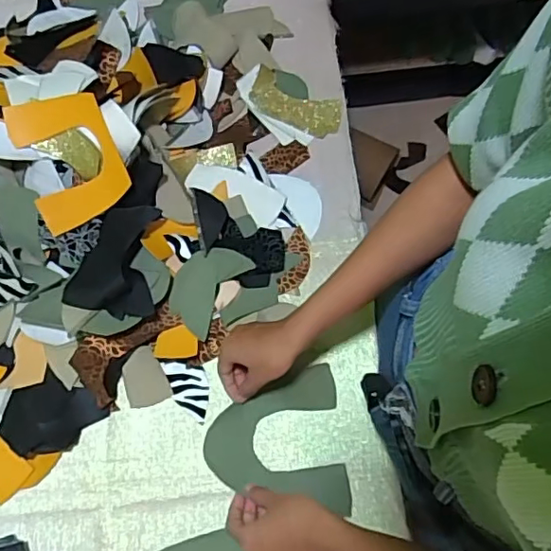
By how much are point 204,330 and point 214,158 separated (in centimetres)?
22.7

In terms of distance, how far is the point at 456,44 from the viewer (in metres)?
1.31

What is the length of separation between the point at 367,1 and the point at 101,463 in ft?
2.79

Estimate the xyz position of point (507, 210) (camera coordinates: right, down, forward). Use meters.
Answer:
(0.119, -0.034, 0.288)

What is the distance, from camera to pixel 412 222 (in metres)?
0.48

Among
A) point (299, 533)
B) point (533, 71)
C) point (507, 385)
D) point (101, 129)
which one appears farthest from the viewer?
point (101, 129)

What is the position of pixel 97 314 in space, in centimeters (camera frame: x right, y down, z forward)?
(-20.4, 4.5, 62.7)

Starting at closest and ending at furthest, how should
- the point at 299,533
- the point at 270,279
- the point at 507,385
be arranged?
the point at 507,385
the point at 299,533
the point at 270,279

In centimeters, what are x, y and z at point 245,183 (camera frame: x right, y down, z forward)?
(-3.9, -12.0, 71.0)

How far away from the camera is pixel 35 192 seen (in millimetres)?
633

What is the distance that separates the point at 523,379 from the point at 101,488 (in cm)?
50.1

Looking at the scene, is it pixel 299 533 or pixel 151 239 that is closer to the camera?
pixel 299 533

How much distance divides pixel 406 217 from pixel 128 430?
397mm

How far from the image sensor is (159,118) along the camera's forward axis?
2.368 ft

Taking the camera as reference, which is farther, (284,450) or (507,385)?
(284,450)

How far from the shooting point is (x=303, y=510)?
1.670 ft

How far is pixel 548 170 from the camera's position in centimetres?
28.3

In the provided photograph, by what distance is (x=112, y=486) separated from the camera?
619mm

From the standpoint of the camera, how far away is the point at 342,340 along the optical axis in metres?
0.66

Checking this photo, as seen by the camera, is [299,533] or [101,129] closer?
[299,533]

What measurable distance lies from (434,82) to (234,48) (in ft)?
2.88

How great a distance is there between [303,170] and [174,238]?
195 mm

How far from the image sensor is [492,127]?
1.246 ft
